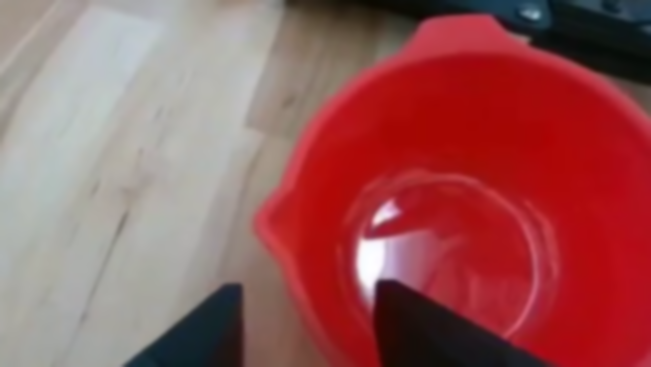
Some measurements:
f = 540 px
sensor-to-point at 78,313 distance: 14.2 cm.
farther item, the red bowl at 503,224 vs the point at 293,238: The red bowl at 503,224.
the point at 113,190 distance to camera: 17.5 cm.
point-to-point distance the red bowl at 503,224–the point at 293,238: 5.9 cm.
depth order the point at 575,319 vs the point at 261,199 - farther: The point at 261,199.
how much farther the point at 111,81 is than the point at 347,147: 8.4 cm.
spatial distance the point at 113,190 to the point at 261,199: 5.2 cm.
